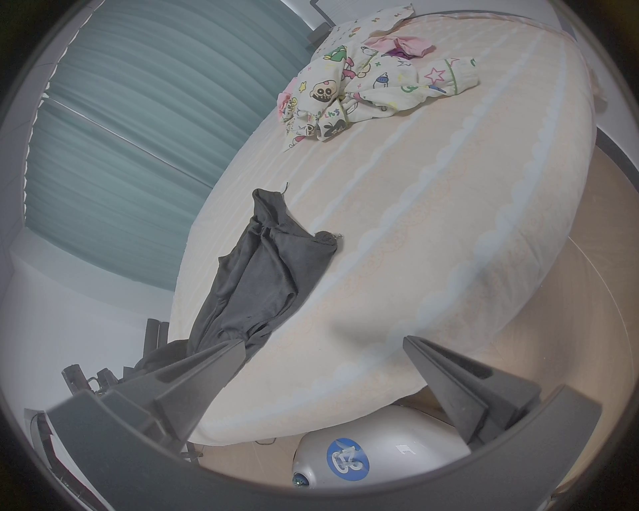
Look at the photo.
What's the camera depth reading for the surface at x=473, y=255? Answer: 3.7 inches
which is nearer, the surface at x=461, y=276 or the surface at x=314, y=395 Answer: the surface at x=461, y=276
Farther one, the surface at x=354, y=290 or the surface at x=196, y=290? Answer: the surface at x=196, y=290
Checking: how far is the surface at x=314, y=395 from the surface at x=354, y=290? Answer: 4.2 inches
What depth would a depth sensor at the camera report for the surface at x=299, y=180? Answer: 11.0 inches
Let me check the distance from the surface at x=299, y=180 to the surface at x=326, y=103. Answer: 5.4 inches
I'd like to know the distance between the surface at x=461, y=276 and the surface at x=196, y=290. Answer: 24.8 inches
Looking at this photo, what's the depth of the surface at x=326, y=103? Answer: 8.7 inches
